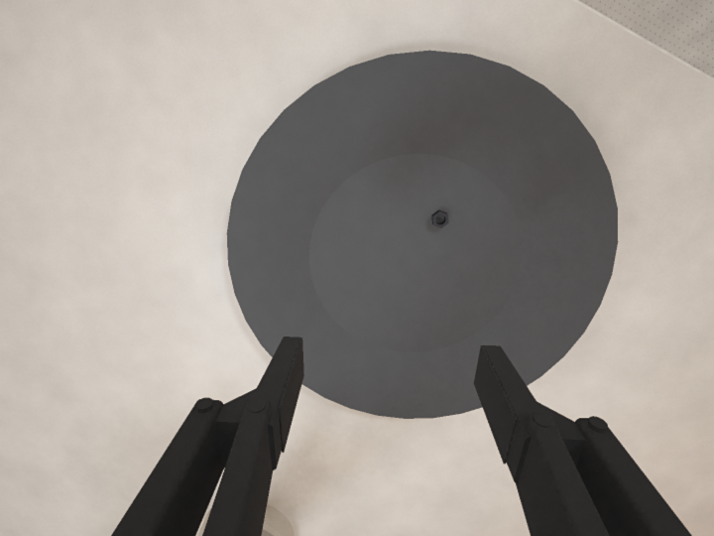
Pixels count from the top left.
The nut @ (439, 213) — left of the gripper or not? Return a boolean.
false
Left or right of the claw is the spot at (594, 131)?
right
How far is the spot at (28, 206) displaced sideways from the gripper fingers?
25 centimeters to the left
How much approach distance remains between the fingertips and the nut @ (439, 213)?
about 11 centimeters
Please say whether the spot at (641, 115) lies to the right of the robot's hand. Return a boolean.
true
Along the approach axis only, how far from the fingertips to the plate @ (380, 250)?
about 11 centimeters
